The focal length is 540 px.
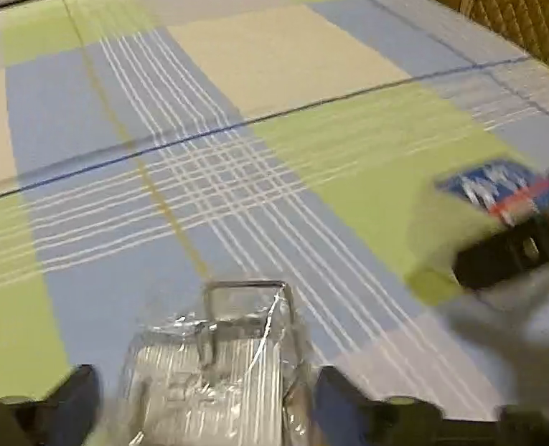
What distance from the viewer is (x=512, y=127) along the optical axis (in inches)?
14.03

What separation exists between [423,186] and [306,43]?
0.19 metres

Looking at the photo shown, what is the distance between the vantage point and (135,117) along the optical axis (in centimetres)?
33.4

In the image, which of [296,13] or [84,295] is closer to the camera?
[84,295]

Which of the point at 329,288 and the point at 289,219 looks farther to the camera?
the point at 289,219

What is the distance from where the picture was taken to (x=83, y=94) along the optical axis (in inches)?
14.00

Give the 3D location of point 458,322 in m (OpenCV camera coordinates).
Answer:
(0.082, 0.043, 0.224)

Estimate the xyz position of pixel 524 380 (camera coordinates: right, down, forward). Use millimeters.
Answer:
(107, 64, 202)

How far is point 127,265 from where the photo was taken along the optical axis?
0.789 feet

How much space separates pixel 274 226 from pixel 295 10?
304mm

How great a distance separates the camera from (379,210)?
11.01 inches

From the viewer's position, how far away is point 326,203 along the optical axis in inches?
11.04

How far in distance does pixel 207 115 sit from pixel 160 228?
0.11 metres

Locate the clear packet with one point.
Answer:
(219,414)

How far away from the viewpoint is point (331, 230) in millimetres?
266

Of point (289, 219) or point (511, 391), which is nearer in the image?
point (511, 391)

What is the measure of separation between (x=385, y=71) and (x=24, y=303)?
311 mm

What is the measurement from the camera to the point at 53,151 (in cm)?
30.5
